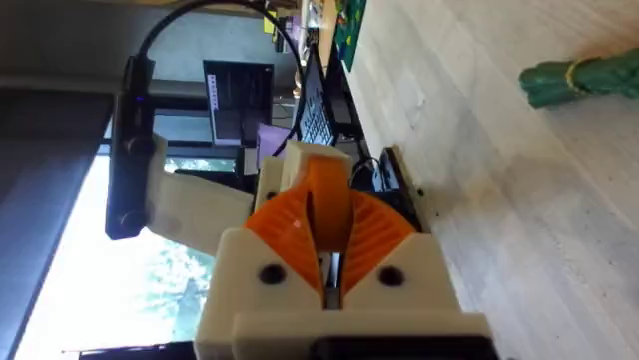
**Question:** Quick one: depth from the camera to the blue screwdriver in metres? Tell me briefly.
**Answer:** I can't spot any blue screwdriver.

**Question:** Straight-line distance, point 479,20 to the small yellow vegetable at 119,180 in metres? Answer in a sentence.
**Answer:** No small yellow vegetable in view, so I can't say.

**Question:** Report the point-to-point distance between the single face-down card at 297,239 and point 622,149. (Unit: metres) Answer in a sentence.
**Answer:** This image doesn't seem to have a single face-down card in it.

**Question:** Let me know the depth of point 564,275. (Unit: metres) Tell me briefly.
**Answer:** The range from the camera to point 564,275 is 0.23 m.

